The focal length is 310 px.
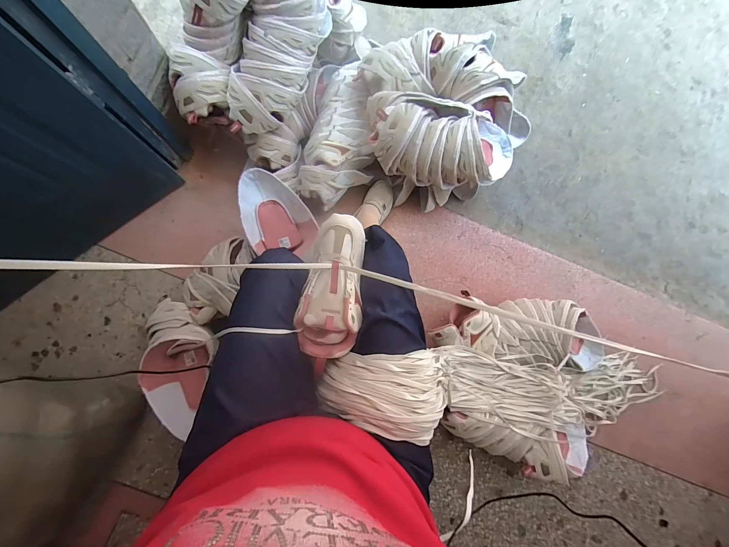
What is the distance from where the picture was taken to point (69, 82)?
54.9 centimetres

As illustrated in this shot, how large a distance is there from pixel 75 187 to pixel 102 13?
0.368 meters

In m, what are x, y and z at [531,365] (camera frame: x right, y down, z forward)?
(0.457, 0.251, 0.858)

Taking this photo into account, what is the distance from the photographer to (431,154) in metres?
0.790

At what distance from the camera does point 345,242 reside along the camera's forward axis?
51.1 cm

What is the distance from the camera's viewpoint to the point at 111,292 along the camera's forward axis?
2.845ft

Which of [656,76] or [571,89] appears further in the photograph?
[656,76]

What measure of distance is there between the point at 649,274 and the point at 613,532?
851 mm

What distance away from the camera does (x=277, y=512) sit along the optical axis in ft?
0.768

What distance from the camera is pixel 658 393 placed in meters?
1.011

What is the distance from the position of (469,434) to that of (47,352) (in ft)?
3.703

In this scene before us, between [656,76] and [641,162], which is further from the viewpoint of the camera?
[656,76]

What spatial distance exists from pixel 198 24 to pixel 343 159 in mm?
446

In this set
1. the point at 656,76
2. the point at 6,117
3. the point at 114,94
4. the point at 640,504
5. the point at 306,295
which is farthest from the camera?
the point at 656,76

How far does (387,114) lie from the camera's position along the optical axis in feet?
2.457

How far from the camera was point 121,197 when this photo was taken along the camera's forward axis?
2.697 ft

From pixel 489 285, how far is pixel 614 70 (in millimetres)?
1326

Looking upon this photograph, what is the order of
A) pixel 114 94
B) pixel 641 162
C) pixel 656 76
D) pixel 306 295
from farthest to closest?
1. pixel 656 76
2. pixel 641 162
3. pixel 114 94
4. pixel 306 295

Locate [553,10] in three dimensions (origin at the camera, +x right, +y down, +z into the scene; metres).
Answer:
(0.907, -1.260, 1.499)

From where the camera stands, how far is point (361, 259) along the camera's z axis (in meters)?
0.584

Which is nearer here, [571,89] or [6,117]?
[6,117]

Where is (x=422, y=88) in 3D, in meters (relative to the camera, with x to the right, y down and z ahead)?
(0.160, -0.506, 0.857)

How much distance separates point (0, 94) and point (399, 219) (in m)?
0.850
